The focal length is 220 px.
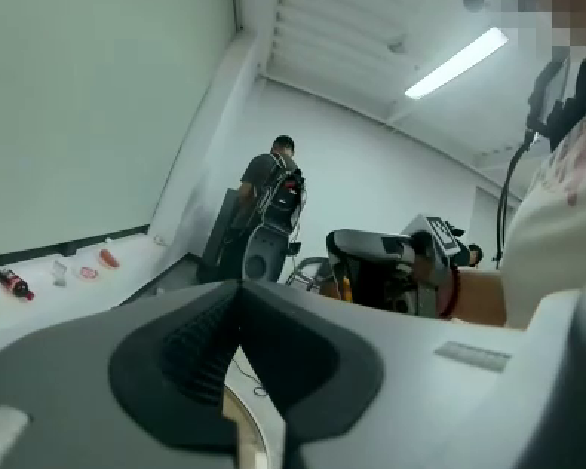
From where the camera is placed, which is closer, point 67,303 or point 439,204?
point 67,303

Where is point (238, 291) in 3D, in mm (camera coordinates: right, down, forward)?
(-26, 28, 109)

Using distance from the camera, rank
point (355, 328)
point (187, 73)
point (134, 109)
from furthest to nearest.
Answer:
point (187, 73) → point (134, 109) → point (355, 328)

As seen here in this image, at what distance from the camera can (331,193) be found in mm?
3108

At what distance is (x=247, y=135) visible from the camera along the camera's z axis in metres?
2.76

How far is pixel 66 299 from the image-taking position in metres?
0.59

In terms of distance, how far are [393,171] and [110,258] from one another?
3547mm

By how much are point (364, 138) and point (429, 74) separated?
1529 mm

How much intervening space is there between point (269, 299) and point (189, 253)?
2972mm

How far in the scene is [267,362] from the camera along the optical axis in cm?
10.1

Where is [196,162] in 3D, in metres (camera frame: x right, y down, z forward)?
(-0.804, -0.592, 1.696)

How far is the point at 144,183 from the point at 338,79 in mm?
2739

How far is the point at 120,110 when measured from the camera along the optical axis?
0.70 m

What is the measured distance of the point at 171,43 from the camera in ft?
2.58

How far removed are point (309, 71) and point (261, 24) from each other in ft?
3.75

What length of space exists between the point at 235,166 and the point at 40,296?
2.57 m

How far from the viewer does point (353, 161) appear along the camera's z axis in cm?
311.6

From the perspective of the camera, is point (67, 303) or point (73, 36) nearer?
point (73, 36)

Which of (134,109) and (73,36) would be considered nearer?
(73,36)

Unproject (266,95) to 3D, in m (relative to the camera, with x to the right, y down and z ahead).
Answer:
(-0.304, -1.922, 2.729)

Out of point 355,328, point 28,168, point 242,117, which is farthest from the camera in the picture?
point 242,117

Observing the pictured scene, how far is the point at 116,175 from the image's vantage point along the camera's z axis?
0.90 meters

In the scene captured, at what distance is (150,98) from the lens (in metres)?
0.87
